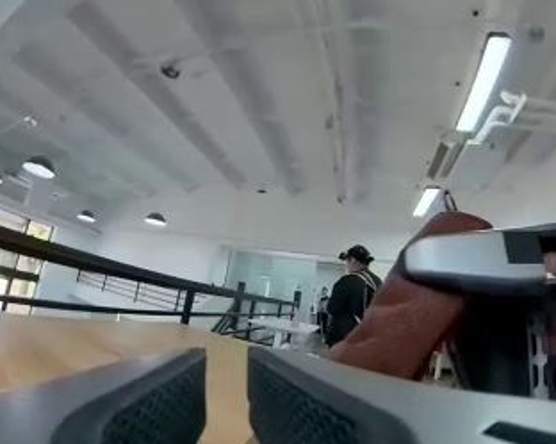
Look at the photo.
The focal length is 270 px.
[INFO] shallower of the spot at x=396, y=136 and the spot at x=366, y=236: The spot at x=396, y=136.
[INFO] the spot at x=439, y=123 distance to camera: 3.59 m.
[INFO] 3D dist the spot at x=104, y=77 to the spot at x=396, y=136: 4.86 m.
